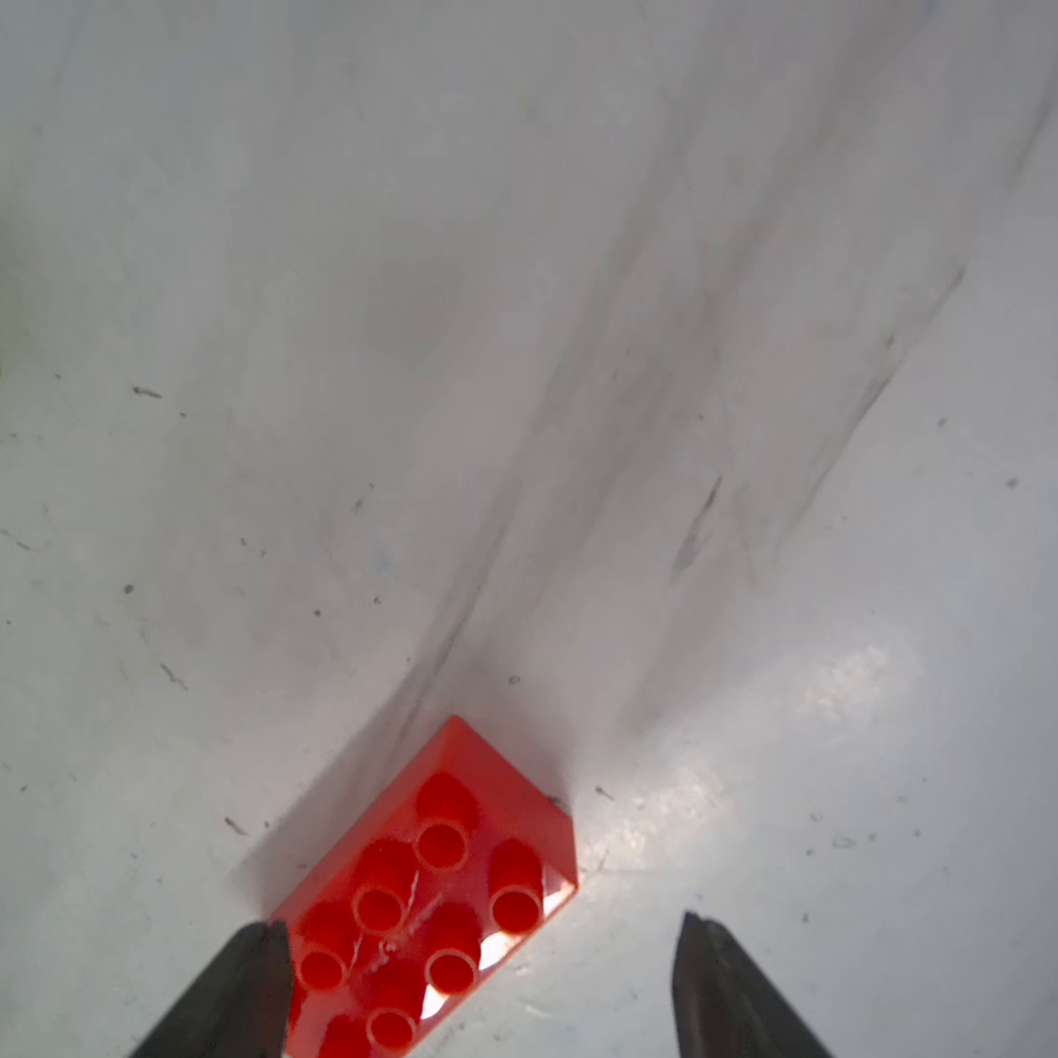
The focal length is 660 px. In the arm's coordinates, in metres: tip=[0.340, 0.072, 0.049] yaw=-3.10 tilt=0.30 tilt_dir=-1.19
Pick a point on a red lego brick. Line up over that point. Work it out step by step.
Red lego brick: at (426, 914)
Spot straight below the gripper: (494, 885)
Offset right in the image: about -0.012 m
Offset up in the image: about -0.007 m
Image right, in the arm's axes = (cos(yaw), sin(yaw)) = (cos(-3.10), sin(-3.10)) = (-0.999, -0.042)
Image up, in the arm's axes = (-sin(yaw), cos(yaw)) = (0.042, -0.999)
Move = offset right * image right + offset up * image up = -0.012 * (-0.999, -0.042) + (-0.007) * (0.042, -0.999) = (0.012, 0.007) m
Target = tip + move = (0.340, 0.072) + (0.012, 0.007) = (0.352, 0.079) m
Distance to move = sqrt(0.012^2 + 0.007^2) = 0.014 m
Already lined up (within 0.02 m)? 0.014 < 0.02, so yes
